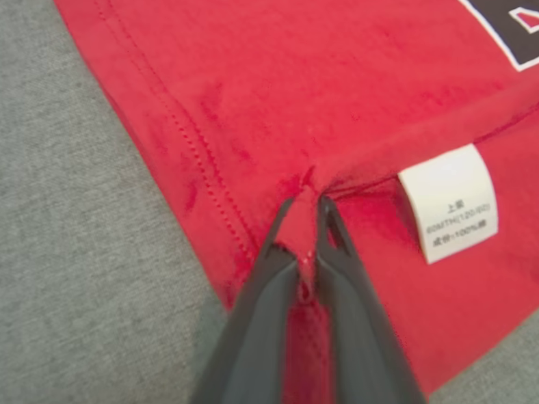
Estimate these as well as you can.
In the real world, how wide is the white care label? Approximately 0.026 meters
